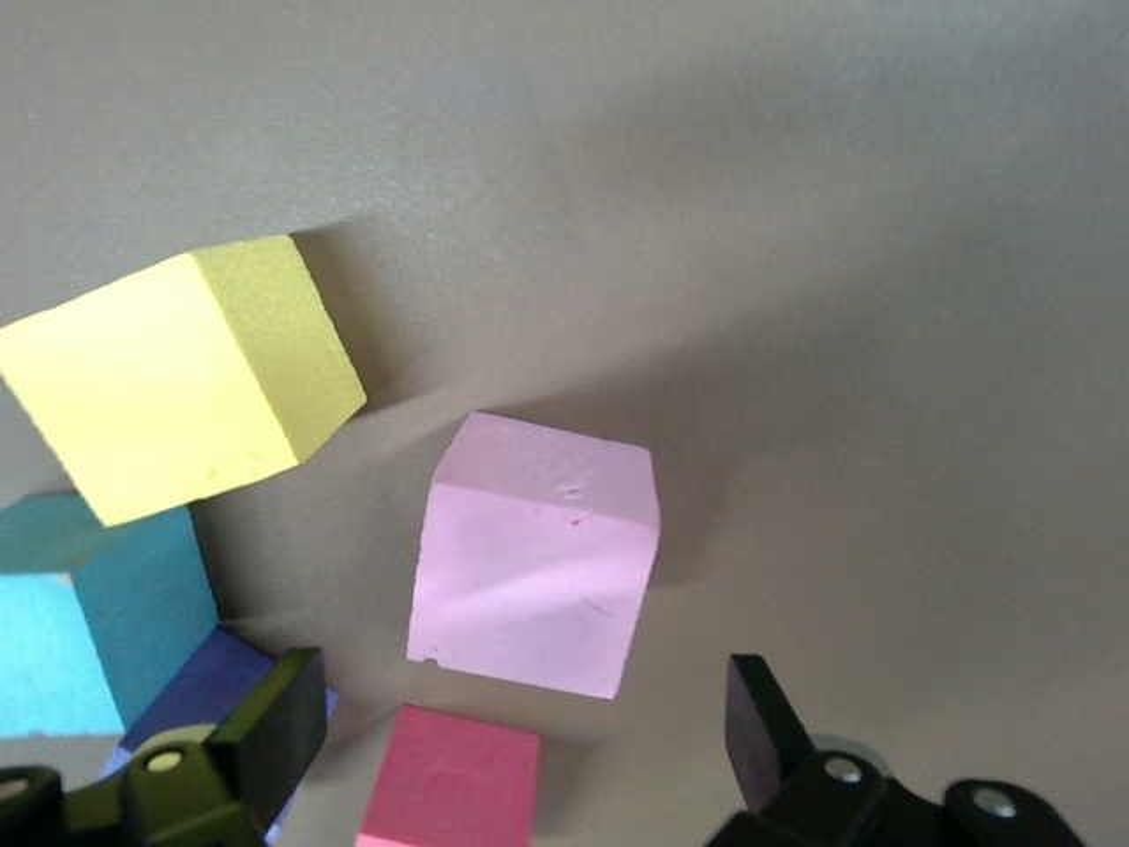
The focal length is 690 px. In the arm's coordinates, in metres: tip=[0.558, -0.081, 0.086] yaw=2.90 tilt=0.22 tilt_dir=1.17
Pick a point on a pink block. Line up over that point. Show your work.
Pink block: at (538, 546)
Spot straight below the gripper: (537, 613)
Offset right in the image: about 0.001 m
Offset up in the image: about 0.022 m
Image right, in the arm's axes = (cos(yaw), sin(yaw)) = (cos(2.90), sin(2.90)) = (-0.971, 0.239)
Image up, in the arm's axes = (-sin(yaw), cos(yaw)) = (-0.239, -0.971)
Move = offset right * image right + offset up * image up = 0.001 * (-0.971, 0.239) + 0.022 * (-0.239, -0.971) = (-0.006, -0.021) m
New position = tip + move = (0.558, -0.081) + (-0.006, -0.021) = (0.552, -0.102) m
Length of the move = sqrt((-0.006)^2 + (-0.021)^2) = 0.022 m
Lined up before moving (within 0.02 m)? 0.022 >= 0.02, so no
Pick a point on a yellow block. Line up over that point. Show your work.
Yellow block: at (182, 383)
Spot straight below the gripper: (537, 613)
Offset right in the image: about -0.089 m
Offset up in the image: about 0.070 m
Image right, in the arm's axes = (cos(yaw), sin(yaw)) = (cos(2.90), sin(2.90)) = (-0.971, 0.239)
Image up, in the arm's axes = (-sin(yaw), cos(yaw)) = (-0.239, -0.971)
Move = offset right * image right + offset up * image up = -0.089 * (-0.971, 0.239) + 0.070 * (-0.239, -0.971) = (0.070, -0.089) m
New position = tip + move = (0.558, -0.081) + (0.070, -0.089) = (0.628, -0.170) m
Length of the move = sqrt(0.070^2 + (-0.089)^2) = 0.113 m
Lined up before moving (within 0.02 m)? 0.113 >= 0.02, so no
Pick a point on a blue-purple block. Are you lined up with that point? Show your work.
Blue-purple block: at (224, 669)
Spot straight below the gripper: (537, 613)
Offset right in the image: about -0.125 m
Offset up in the image: about -0.052 m
Image right, in the arm's axes = (cos(yaw), sin(yaw)) = (cos(2.90), sin(2.90)) = (-0.971, 0.239)
Image up, in the arm's axes = (-sin(yaw), cos(yaw)) = (-0.239, -0.971)
Move = offset right * image right + offset up * image up = -0.125 * (-0.971, 0.239) + (-0.052) * (-0.239, -0.971) = (0.134, 0.021) m
New position = tip + move = (0.558, -0.081) + (0.134, 0.021) = (0.692, -0.060) m
Length of the move = sqrt(0.134^2 + 0.021^2) = 0.136 m
Lined up (within 0.02 m)? 0.136 >= 0.02, so no
